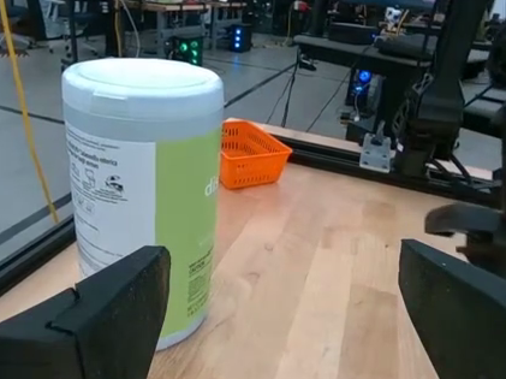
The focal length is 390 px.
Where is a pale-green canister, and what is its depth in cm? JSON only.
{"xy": [142, 193], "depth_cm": 24.7}
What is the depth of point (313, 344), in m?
0.341
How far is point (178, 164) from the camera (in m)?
0.246
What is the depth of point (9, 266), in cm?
36.6
